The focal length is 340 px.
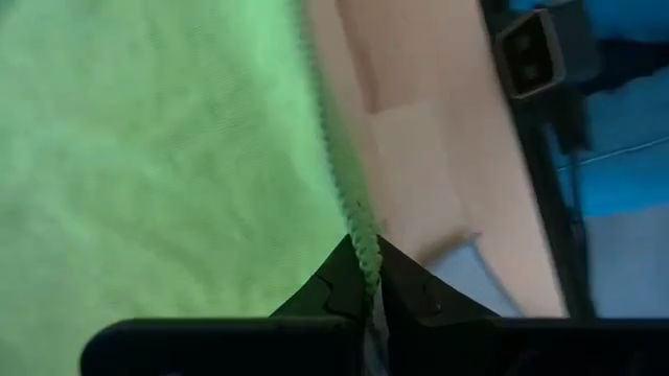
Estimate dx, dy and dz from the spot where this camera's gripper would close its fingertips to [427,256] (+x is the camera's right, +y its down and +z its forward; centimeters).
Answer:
(5.1, 2.5, 11.9)

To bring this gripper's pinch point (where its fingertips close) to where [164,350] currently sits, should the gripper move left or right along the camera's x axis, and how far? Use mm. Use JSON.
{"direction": "left", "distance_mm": 28}

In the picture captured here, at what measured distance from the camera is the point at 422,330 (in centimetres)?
5.7

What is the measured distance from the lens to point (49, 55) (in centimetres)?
22.1

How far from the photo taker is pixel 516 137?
0.232 metres

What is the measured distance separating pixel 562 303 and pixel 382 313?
0.213m

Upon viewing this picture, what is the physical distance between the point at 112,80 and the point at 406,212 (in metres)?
0.214

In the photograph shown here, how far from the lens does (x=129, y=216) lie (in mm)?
222

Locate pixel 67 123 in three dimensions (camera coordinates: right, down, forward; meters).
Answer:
(-0.179, -0.045, 0.222)

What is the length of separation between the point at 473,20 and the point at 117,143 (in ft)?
0.834

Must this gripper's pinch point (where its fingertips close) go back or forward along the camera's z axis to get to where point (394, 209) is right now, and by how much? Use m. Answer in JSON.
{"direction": "forward", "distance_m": 0.119}

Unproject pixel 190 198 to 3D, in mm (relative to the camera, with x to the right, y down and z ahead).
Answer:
(-95, 5, 219)

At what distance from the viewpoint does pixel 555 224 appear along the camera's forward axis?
0.232 metres

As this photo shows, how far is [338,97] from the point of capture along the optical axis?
0.228 meters

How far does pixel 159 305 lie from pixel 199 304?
0.029 m

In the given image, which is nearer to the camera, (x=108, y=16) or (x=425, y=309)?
(x=425, y=309)

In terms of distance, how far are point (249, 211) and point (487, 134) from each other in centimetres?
16.8

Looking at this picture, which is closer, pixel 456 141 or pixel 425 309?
pixel 425 309

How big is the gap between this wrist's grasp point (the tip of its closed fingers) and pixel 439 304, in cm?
4.8

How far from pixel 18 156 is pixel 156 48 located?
0.115m

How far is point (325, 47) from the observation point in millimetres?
228

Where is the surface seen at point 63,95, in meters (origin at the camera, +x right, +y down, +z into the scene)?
(-0.182, -0.063, 0.222)

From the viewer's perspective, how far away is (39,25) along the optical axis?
8.64 inches

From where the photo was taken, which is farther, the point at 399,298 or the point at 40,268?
the point at 40,268

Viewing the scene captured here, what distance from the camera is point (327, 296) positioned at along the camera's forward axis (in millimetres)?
65
